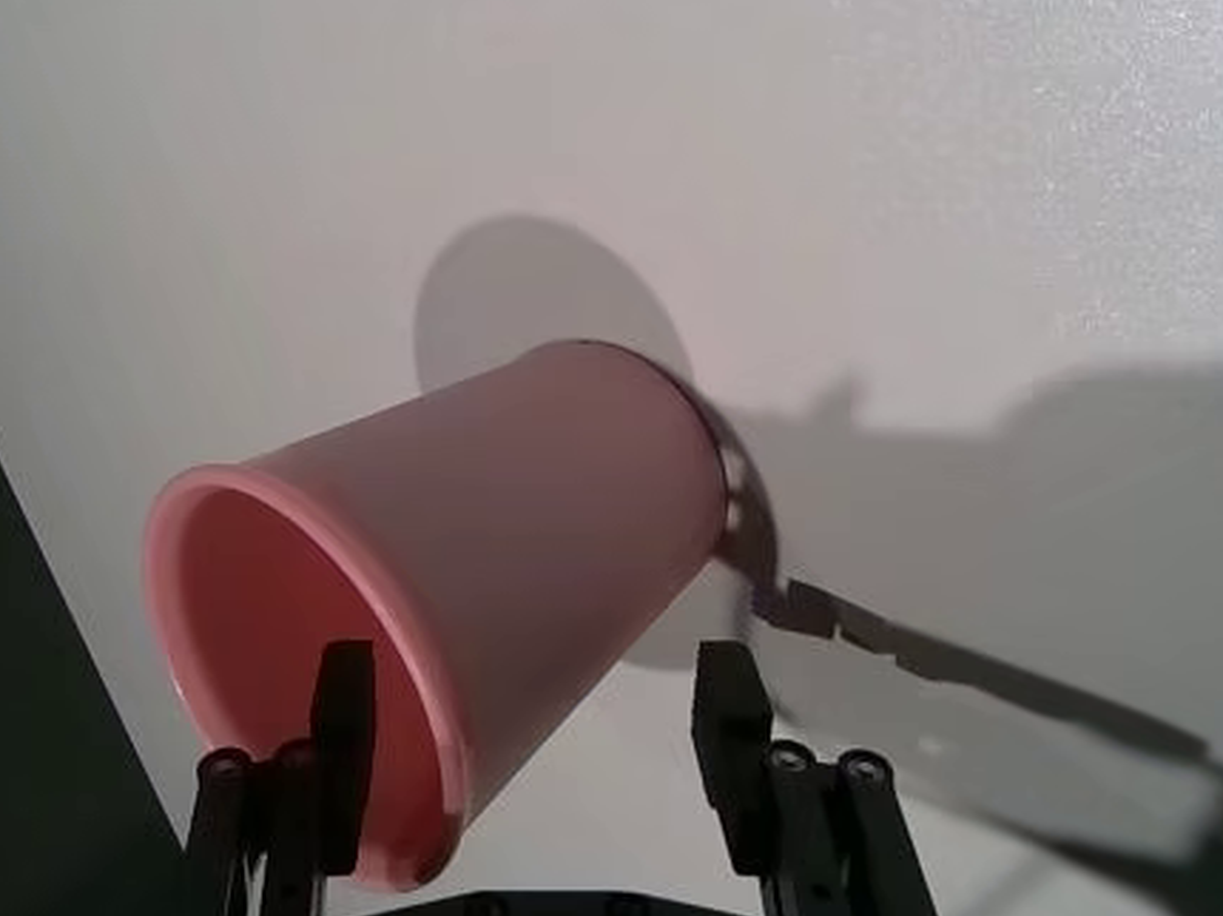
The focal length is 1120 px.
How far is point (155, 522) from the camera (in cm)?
17.0
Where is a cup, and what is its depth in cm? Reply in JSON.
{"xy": [445, 567], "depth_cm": 14.4}
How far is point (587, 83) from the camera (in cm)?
19.1
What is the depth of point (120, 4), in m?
0.274
